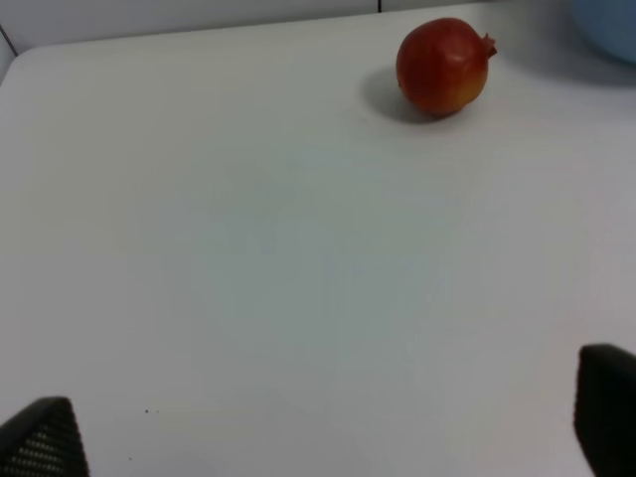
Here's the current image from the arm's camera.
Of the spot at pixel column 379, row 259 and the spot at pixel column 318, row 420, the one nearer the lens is the spot at pixel column 318, row 420.
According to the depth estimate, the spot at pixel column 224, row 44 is 64.1cm from the camera.
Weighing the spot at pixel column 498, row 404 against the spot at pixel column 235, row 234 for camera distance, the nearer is the spot at pixel column 498, row 404.
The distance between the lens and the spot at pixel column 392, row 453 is 34.9cm.
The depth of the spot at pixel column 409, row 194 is 48.2cm.
